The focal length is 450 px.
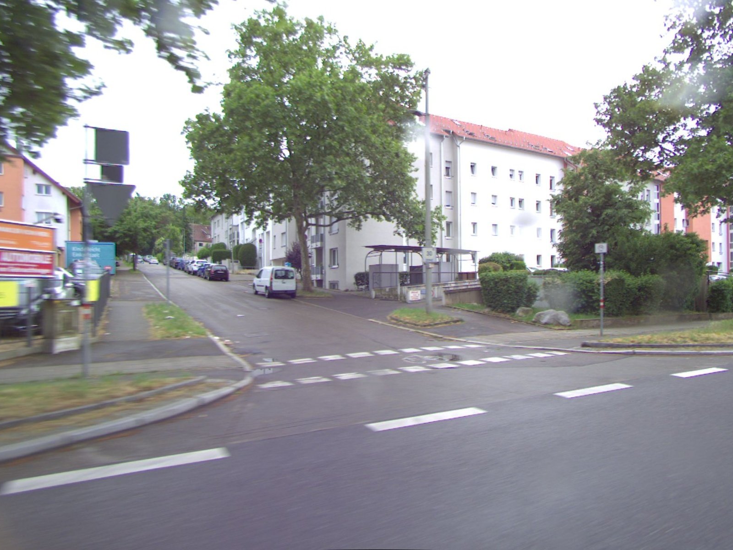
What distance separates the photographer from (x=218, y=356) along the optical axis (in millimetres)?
9937

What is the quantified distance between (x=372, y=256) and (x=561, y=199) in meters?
15.3

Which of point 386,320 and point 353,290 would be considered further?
point 353,290

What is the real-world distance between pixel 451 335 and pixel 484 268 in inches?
348

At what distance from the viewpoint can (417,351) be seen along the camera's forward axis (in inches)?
425

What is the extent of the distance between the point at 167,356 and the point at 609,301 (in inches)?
654

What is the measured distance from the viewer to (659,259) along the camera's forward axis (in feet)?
65.4

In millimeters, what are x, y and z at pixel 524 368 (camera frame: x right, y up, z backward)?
(2928, -1664, -8230)

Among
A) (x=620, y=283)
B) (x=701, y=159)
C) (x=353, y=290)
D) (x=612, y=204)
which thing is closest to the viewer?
(x=701, y=159)

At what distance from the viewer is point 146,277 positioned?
3999 centimetres

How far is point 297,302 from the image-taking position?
23.2 m

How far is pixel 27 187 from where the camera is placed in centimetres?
4203

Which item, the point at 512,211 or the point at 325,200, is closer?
the point at 325,200

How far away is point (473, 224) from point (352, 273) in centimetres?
1389

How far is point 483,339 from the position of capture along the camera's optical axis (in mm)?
12850

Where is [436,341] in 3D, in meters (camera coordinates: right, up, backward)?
(1.96, -1.79, -12.59)

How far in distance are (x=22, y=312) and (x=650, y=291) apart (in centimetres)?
2196

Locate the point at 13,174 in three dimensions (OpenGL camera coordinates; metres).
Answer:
(-30.80, 8.42, -40.47)

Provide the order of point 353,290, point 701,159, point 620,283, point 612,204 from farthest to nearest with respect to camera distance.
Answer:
point 353,290 > point 612,204 > point 620,283 > point 701,159

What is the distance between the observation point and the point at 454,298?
2204 cm

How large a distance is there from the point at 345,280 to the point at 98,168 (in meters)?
26.8

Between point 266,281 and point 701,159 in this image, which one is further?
point 266,281

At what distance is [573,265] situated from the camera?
23429mm
